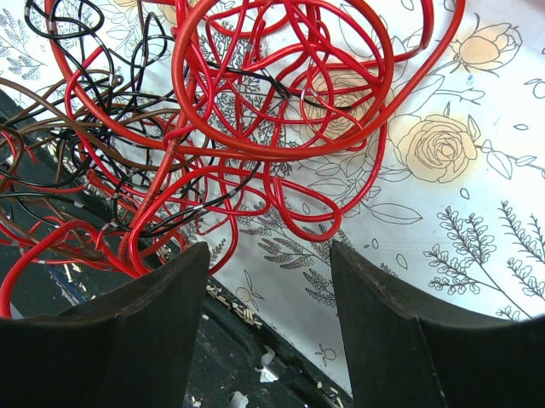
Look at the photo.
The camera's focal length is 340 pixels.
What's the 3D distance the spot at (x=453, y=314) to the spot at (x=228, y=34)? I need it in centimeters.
approximately 15.2cm
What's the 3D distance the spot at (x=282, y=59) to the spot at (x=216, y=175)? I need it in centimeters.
approximately 6.6cm
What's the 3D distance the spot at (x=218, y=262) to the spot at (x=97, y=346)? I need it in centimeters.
approximately 12.4cm
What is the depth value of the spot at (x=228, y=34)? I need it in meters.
approximately 0.161m
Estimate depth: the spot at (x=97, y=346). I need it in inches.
approximately 2.2in
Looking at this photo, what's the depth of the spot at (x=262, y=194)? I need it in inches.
approximately 6.4in
